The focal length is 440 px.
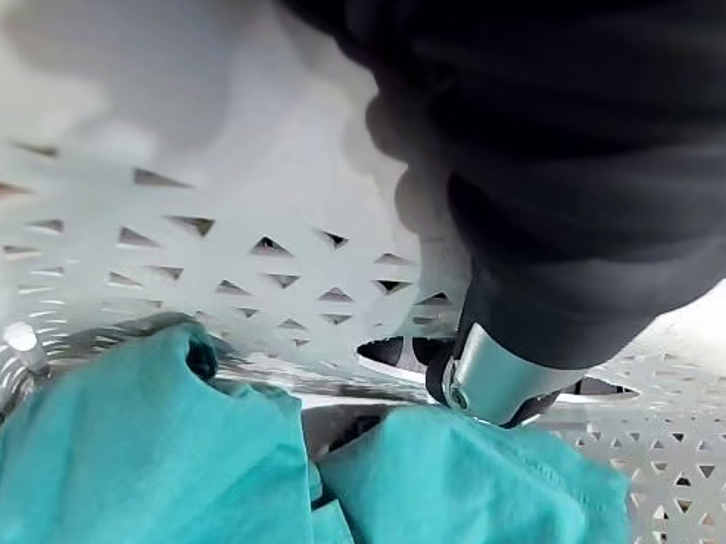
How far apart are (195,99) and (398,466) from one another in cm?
13.3

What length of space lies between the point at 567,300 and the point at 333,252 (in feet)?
0.138

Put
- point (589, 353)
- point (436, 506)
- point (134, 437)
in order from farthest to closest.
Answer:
point (436, 506) → point (134, 437) → point (589, 353)

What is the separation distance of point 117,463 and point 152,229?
59 millimetres

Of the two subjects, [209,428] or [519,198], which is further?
[209,428]

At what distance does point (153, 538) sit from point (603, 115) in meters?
0.128

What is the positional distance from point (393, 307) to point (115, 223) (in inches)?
2.17

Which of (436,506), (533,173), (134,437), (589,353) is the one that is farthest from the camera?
(436,506)

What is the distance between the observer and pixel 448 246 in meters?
0.084

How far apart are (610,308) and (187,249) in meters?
0.074

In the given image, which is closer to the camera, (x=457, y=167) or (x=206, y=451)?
(x=457, y=167)

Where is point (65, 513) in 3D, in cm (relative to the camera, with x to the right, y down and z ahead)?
(-6.6, 5.4, 10.3)

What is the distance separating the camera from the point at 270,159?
2.77 inches

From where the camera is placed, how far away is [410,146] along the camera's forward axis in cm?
6.8

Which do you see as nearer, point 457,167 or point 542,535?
point 457,167

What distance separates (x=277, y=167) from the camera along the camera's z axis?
0.071 meters

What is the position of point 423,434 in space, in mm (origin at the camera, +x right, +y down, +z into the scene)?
(23, 61, 162)

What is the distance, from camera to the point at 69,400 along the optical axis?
0.114 metres

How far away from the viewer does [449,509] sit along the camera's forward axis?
0.522ft

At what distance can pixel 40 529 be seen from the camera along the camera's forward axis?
0.102 meters

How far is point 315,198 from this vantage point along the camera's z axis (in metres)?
0.075

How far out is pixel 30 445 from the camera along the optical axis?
110 mm

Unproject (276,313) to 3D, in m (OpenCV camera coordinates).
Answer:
(-0.020, 0.010, 0.103)
